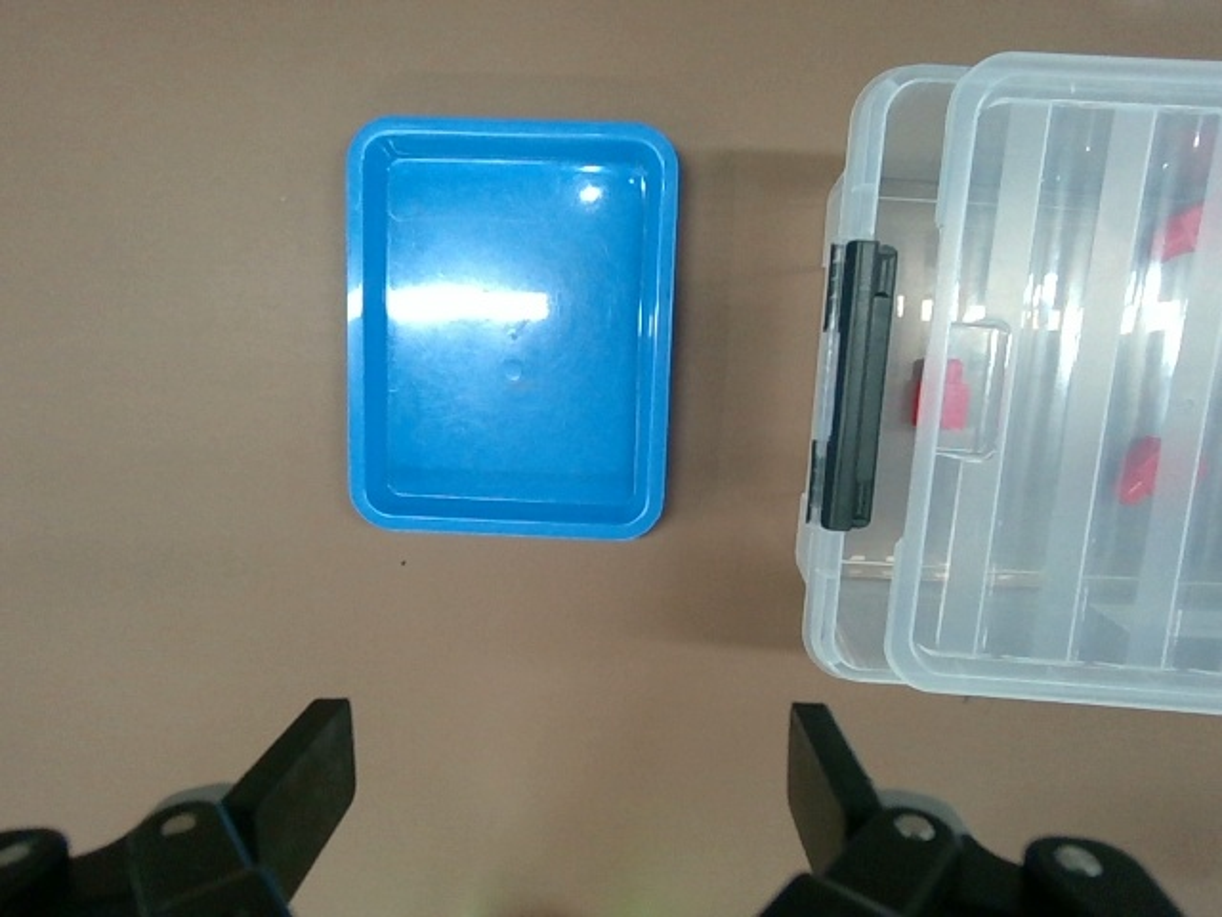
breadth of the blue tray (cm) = 26.4
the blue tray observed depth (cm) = 61.5
